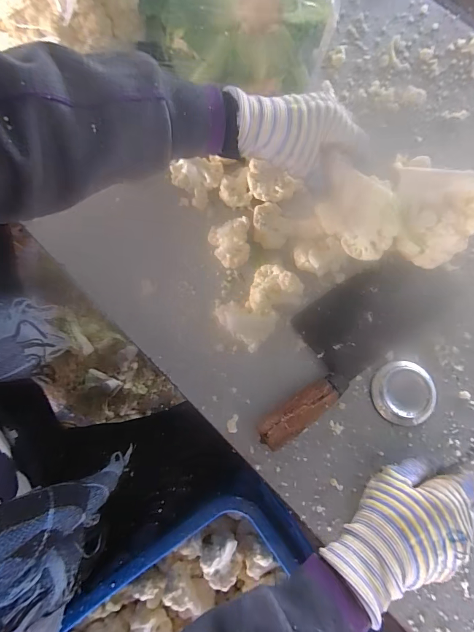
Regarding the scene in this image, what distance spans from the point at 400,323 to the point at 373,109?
26.9cm

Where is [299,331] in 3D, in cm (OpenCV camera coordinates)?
(6.6, 1.7, 35.6)

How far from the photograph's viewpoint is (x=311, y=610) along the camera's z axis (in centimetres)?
23.7

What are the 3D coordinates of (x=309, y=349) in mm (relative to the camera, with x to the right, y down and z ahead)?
(75, 35, 350)

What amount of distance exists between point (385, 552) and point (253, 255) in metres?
0.288

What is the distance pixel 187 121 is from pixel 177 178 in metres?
0.114

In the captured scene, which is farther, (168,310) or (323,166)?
(168,310)

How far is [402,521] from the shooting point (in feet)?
0.850

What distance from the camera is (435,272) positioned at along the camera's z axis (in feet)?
1.194

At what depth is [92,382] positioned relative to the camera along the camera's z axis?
57.9 centimetres

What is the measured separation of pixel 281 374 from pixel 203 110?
0.247 metres

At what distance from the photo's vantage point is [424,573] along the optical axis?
0.841 ft

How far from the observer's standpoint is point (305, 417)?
1.022 feet

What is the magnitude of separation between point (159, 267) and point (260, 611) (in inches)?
12.54

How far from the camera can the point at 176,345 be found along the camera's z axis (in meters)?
0.352

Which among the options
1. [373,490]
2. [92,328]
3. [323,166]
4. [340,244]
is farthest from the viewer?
[92,328]

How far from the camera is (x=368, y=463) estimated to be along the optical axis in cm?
33.1

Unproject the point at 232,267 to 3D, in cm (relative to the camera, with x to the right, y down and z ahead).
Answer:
(-0.5, -5.2, 36.6)

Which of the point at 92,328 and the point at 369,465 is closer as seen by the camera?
the point at 369,465

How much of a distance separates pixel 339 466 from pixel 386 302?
0.174 metres

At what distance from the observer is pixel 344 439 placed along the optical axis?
337 millimetres

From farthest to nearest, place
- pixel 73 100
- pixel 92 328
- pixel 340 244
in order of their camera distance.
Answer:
pixel 92 328 > pixel 340 244 > pixel 73 100

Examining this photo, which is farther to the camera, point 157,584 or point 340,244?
point 157,584
